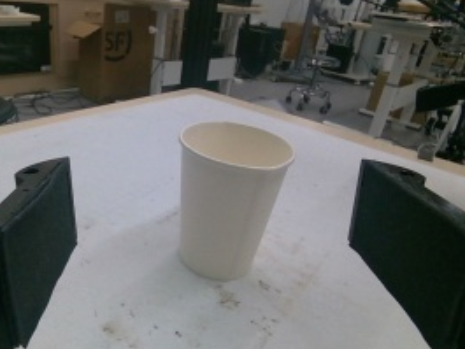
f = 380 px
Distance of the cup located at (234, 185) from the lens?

Estimated at 0.215 metres.

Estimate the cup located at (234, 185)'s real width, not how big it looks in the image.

I'd say 0.058 metres.

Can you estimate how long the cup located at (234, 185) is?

It comes to about 0.107 metres.

